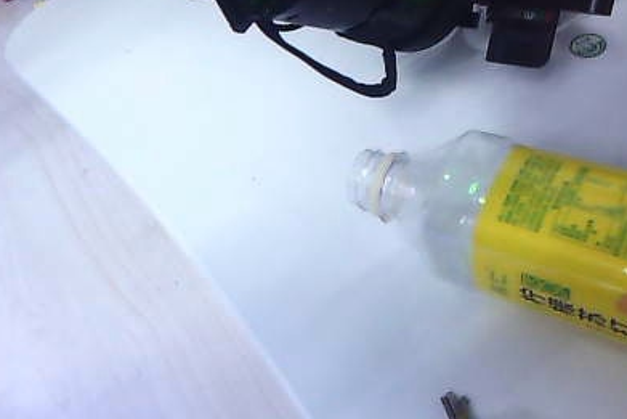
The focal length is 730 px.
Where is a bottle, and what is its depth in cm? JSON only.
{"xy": [624, 254], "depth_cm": 25.5}
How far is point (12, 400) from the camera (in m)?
0.422
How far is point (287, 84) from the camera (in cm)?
45.1
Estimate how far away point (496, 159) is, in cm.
29.7
